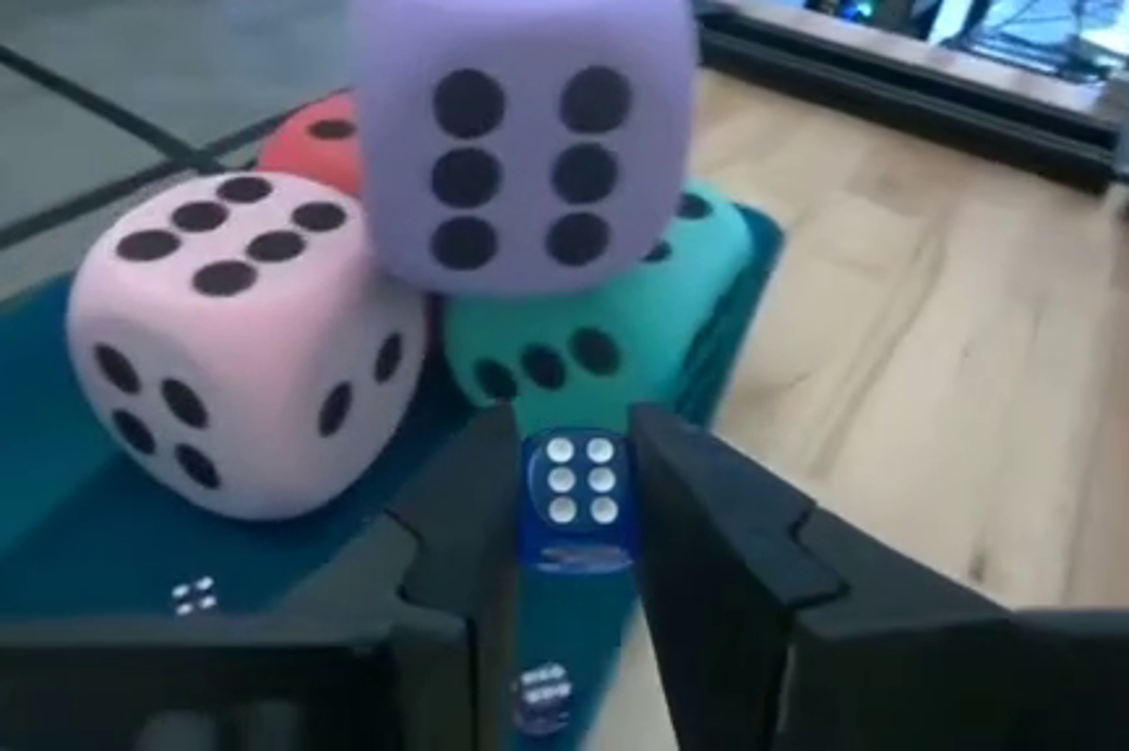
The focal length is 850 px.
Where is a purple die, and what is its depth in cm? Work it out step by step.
Pixel: (522, 11)
Edge pixels: (355, 104), (692, 104)
Apparent size = 692 − 355 = 337 px
Real size ≈ 7.7 cm
Distance = focal length × real size ÷ apparent size = 850 × 7.7 ÷ 337 = 19.4 cm
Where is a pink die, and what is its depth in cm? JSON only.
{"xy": [243, 324], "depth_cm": 21.4}
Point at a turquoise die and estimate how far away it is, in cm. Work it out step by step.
Pixel: (567, 355)
Edge pixels: (470, 396), (749, 260)
Apparent size = √((749 − 470)² + (396 − 260)²) = 310 px
Real size ≈ 10.2 cm
Distance = focal length × real size ÷ apparent size = 850 × 10.2 ÷ 310 = 28.0 cm
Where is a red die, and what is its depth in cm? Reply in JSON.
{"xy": [314, 142], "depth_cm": 28.7}
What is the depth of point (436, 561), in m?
0.066
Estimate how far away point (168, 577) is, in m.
0.241
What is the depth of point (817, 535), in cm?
7.0
